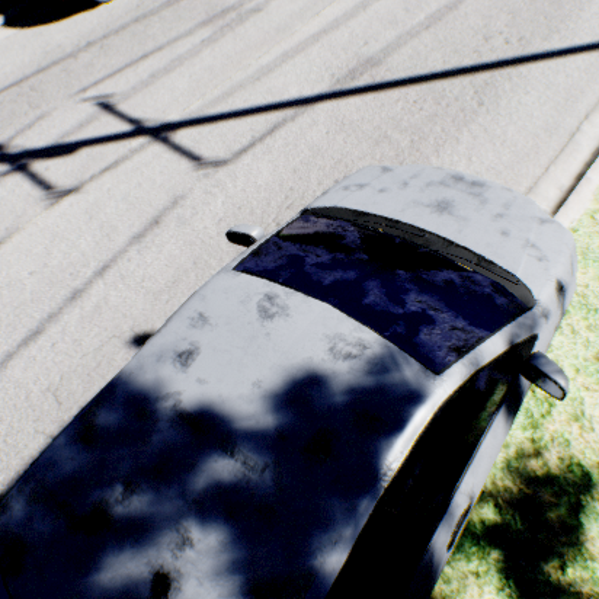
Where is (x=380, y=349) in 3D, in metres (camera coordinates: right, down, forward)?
(0.37, 0.23, 2.11)

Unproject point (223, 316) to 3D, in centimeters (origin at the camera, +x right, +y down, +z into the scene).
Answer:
(-38, 8, 231)

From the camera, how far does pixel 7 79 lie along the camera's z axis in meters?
6.79

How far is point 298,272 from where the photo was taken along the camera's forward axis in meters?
2.56

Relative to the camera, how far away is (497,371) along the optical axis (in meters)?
2.32

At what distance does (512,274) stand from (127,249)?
365 centimetres

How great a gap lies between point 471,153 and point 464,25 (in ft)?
8.43

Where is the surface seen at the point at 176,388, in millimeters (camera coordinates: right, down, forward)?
(-547, 398, 2097)

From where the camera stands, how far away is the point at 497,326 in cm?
240

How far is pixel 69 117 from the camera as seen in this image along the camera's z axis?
241 inches

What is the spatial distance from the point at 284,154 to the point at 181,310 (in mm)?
3373

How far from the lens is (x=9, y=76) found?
6829 millimetres

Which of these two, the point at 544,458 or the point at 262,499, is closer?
the point at 262,499

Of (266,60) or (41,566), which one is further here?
(266,60)

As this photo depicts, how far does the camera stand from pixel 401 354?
2109mm

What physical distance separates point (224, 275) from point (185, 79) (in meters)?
4.85

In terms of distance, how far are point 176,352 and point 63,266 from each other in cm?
314

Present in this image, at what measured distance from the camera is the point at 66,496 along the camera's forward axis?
192 centimetres

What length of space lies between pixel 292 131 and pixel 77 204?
2.58 metres

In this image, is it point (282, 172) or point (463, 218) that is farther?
point (282, 172)

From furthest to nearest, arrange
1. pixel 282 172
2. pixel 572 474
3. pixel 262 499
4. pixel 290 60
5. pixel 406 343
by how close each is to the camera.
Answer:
pixel 290 60 → pixel 282 172 → pixel 572 474 → pixel 406 343 → pixel 262 499

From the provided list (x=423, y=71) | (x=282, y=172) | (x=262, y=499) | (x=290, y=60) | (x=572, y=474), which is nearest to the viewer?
(x=262, y=499)

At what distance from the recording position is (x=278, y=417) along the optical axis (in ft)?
6.36
